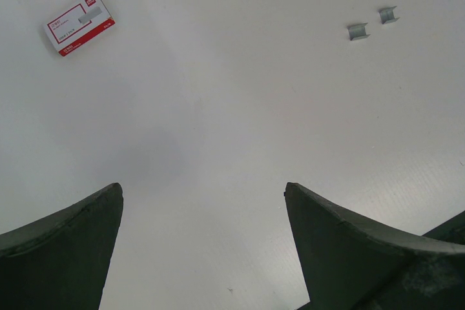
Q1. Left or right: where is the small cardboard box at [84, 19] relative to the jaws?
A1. left

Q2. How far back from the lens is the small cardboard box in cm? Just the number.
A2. 29.3

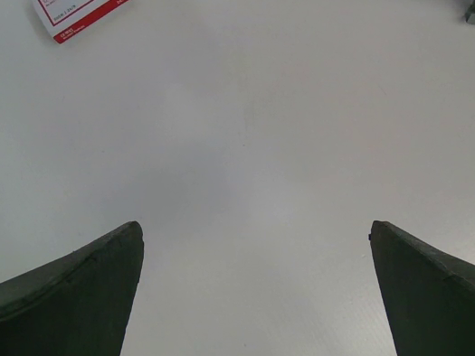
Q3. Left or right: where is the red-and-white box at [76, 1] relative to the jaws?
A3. left

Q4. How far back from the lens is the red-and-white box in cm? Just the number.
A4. 29.2

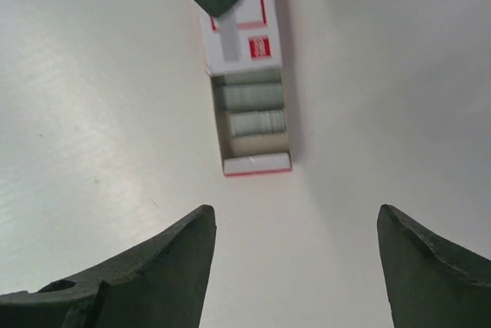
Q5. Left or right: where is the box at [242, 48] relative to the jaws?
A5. left

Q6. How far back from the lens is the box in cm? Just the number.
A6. 19.5

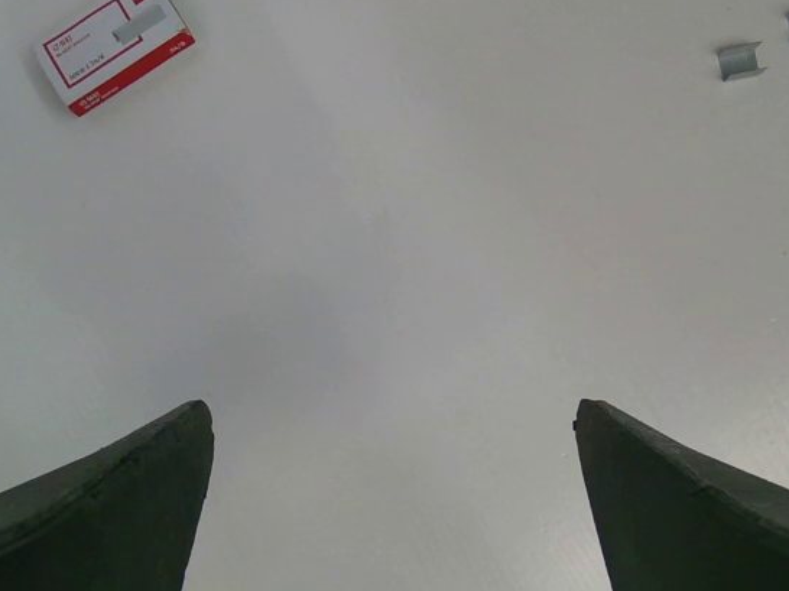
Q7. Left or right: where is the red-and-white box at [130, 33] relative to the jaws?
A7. left

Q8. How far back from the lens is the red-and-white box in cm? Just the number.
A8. 29.1

